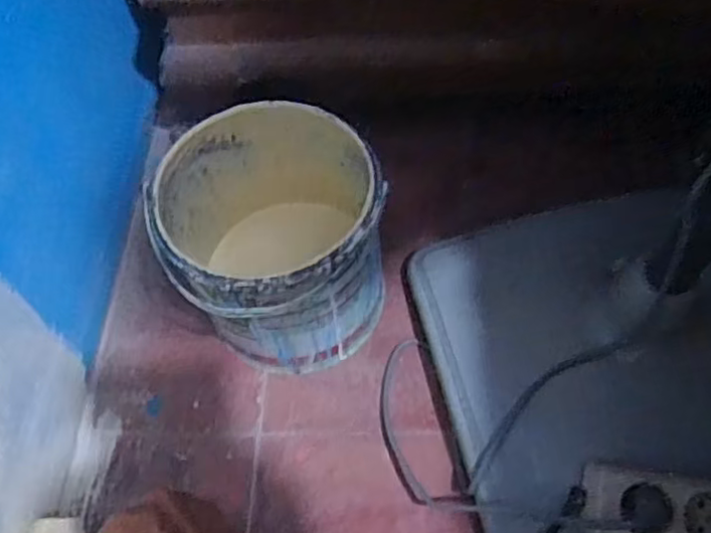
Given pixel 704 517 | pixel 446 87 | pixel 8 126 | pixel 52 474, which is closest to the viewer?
pixel 704 517

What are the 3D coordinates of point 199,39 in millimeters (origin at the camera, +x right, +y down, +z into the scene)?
(-151, -221, 639)

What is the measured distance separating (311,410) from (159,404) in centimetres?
14.4

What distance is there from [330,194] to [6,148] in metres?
0.281

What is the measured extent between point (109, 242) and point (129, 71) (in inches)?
7.72

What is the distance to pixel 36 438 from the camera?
22.11 inches

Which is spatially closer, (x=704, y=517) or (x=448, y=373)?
(x=704, y=517)

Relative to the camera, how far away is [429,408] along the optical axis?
61.3 centimetres

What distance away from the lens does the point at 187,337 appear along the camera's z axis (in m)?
0.670

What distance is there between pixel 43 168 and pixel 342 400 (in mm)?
332

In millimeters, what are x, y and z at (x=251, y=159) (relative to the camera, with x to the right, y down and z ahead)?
(-97, -101, 619)

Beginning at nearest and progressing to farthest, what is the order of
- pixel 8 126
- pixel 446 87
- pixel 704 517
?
pixel 704 517, pixel 8 126, pixel 446 87

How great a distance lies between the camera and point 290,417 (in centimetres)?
61.6

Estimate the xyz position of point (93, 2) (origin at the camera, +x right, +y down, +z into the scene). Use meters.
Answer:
(-0.258, -0.261, 0.655)

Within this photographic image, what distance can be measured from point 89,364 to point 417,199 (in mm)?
368

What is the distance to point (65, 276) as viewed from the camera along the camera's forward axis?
0.602m

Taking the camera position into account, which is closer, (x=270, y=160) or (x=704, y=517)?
(x=704, y=517)

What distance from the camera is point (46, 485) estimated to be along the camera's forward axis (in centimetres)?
57.6

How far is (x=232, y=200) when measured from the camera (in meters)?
0.645

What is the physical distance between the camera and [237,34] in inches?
25.17

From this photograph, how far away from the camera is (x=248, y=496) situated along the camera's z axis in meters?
0.583

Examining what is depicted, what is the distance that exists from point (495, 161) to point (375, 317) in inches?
8.08

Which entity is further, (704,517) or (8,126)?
(8,126)
